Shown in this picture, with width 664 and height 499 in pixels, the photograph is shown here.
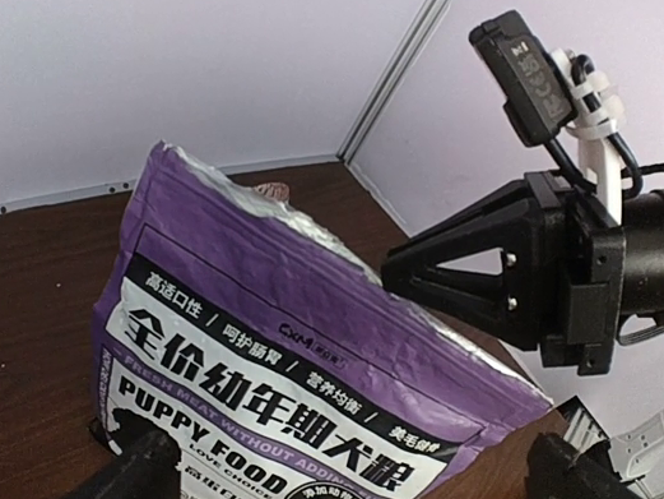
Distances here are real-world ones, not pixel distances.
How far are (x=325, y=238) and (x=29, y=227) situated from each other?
47.7cm

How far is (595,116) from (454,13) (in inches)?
27.85

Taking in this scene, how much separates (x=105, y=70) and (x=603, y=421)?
100.9cm

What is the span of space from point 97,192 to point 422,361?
1.825ft

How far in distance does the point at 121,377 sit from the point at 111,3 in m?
0.410

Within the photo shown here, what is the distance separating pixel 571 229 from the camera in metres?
0.151

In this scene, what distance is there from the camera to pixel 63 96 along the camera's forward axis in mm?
444

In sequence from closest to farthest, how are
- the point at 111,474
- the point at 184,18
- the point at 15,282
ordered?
the point at 111,474, the point at 15,282, the point at 184,18

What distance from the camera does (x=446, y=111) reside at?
0.770 meters

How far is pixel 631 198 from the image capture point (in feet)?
0.514

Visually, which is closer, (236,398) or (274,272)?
(274,272)

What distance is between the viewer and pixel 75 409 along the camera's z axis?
0.366 meters

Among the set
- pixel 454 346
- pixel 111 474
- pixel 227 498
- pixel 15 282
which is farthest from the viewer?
pixel 15 282

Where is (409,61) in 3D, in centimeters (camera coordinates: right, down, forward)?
(15.3, -37.4, 79.2)

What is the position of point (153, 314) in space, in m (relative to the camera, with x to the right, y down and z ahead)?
(-0.103, 0.038, 0.233)

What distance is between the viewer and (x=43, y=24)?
1.182ft

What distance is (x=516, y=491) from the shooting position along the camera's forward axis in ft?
1.682

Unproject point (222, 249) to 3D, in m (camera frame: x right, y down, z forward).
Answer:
(-0.056, 0.000, 0.215)

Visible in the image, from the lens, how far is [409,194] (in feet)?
2.872

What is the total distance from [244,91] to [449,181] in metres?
0.419

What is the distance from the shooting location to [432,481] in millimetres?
237

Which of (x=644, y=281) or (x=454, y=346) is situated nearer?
(x=644, y=281)

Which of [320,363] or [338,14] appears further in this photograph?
[338,14]
